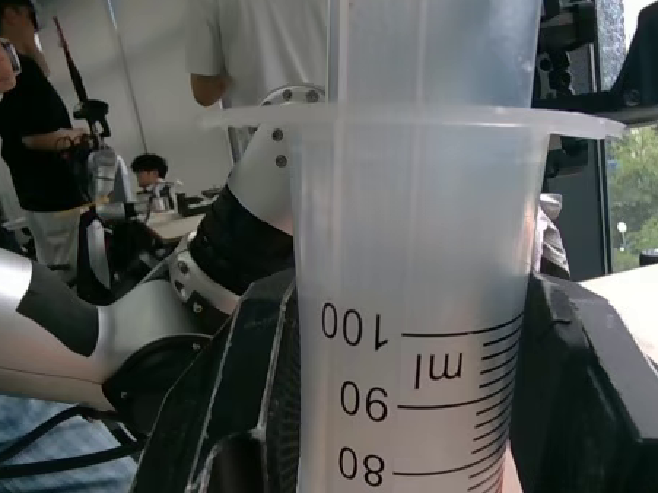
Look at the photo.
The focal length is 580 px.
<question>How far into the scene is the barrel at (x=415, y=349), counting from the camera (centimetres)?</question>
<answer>7.4</answer>
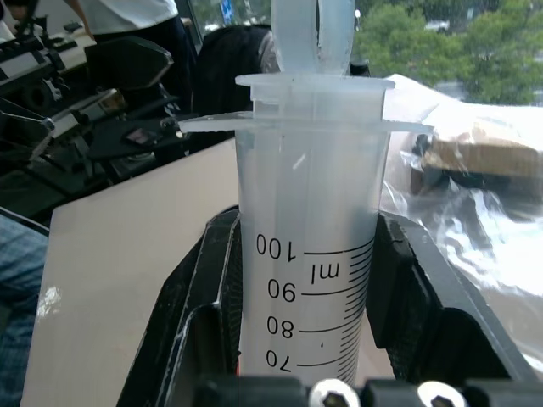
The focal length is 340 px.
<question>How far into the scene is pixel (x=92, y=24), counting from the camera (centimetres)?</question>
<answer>99.8</answer>
